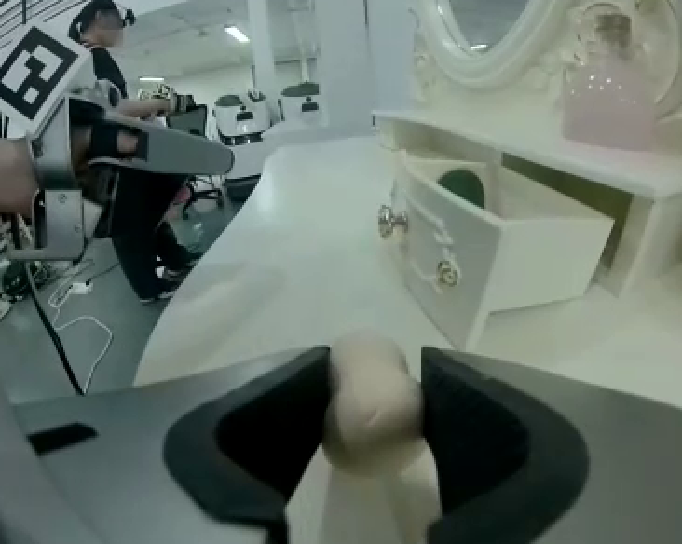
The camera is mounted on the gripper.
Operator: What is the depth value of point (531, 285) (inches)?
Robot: 5.6 in
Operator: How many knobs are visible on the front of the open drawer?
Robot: There are two knobs visible on the front of the open drawer.
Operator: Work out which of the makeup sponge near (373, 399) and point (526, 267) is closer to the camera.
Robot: The makeup sponge near (373, 399)
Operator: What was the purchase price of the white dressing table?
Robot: The price of the dressing table cannot be determined from the photo.
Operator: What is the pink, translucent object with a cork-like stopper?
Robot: A glass-like bottle
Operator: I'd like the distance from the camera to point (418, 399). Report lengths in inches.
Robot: 3.8 in
